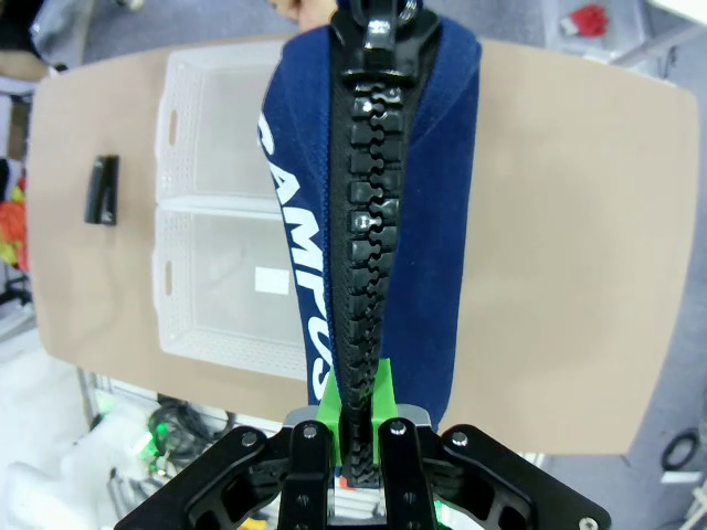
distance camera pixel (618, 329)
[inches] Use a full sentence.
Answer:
The distance between the lens and pixel (618, 329) is 19.6 inches.
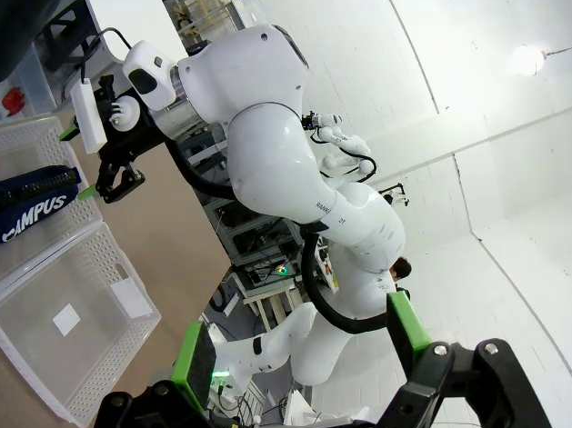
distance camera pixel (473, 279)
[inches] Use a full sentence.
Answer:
The distance between the lens and pixel (473, 279) is 134.1 inches.
